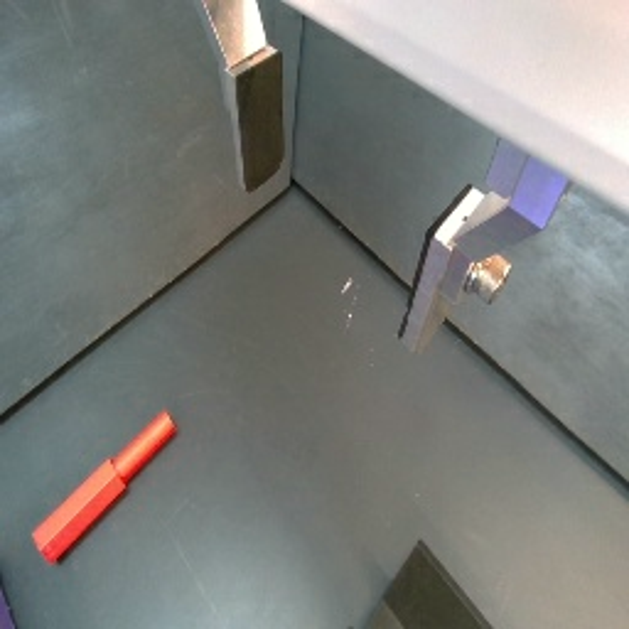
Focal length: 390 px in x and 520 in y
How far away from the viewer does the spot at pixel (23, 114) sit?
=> Approximately 0.303 metres
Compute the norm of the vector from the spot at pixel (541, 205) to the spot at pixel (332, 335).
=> Approximately 0.264 metres
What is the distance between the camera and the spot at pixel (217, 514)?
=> Approximately 0.277 metres
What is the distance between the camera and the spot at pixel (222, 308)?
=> Approximately 0.363 metres
